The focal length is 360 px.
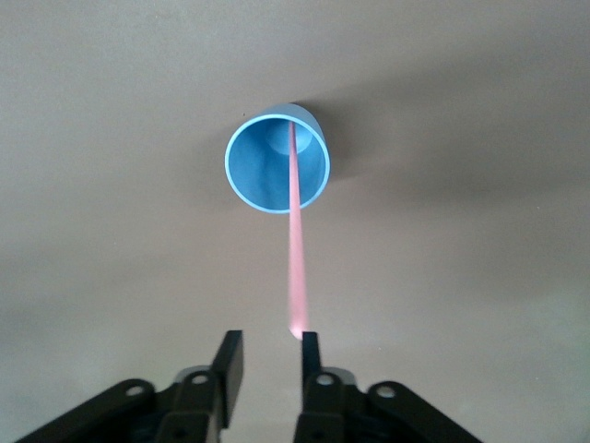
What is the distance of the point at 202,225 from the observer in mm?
422

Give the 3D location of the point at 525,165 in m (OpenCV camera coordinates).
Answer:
(0.234, -0.059, 0.362)

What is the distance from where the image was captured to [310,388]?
0.372ft

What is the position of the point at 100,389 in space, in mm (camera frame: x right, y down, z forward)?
(-328, 279, 590)

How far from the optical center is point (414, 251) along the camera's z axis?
16.55 inches

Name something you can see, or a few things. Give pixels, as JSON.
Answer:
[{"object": "chopstick", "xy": [293, 232]}]

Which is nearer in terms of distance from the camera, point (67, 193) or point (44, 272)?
point (67, 193)

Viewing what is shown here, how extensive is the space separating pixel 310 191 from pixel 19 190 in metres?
0.363

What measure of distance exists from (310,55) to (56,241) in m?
0.381

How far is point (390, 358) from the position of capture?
1.674 feet

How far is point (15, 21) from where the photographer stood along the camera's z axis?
0.328 metres

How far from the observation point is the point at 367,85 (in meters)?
0.335

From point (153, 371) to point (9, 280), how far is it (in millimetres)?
240

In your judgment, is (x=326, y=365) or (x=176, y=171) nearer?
(x=176, y=171)

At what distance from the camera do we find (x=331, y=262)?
1.429 ft

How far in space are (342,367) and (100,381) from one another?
0.397 meters

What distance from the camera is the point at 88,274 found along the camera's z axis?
46.9 cm

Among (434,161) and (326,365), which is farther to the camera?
(326,365)
